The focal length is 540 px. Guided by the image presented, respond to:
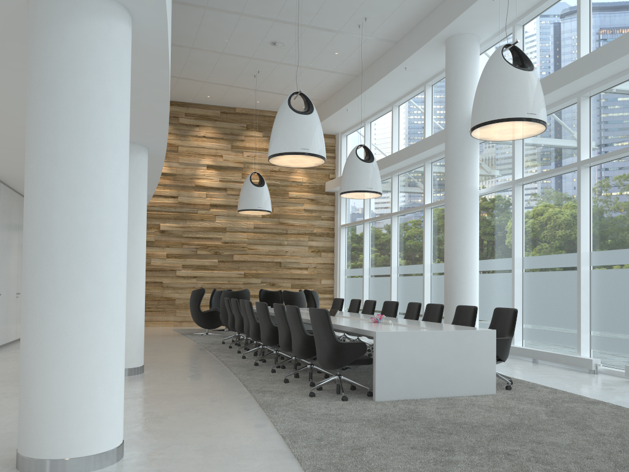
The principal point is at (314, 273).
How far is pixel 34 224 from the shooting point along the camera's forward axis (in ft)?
11.4

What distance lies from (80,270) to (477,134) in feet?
16.4

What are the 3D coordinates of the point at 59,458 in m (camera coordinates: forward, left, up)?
(3.40, 1.59, -1.15)

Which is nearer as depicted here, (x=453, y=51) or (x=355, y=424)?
(x=355, y=424)

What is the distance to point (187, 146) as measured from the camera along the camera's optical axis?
16.3 metres

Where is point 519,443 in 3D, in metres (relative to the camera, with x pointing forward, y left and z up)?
(4.19, -1.58, -1.30)

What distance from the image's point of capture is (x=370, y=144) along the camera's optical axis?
16.0m

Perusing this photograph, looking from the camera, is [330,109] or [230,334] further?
[330,109]

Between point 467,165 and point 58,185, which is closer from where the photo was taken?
point 58,185

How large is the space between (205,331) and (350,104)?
720 centimetres

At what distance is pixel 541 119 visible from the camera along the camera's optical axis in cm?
617

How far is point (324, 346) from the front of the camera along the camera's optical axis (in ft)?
19.2

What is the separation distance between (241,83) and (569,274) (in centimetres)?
994

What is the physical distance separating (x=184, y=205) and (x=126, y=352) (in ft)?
31.5

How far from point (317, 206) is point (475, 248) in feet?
25.2

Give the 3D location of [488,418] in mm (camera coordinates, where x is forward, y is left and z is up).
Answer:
(5015, -1603, -1329)

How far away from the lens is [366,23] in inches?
445

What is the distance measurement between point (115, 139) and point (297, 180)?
13.7 m

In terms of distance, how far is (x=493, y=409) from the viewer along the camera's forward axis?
539cm

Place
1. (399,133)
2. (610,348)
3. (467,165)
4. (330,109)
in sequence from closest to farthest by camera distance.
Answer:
(610,348)
(467,165)
(399,133)
(330,109)

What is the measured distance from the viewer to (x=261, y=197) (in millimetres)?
13579

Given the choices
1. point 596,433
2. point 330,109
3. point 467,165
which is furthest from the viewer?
point 330,109

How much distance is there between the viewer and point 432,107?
1302cm
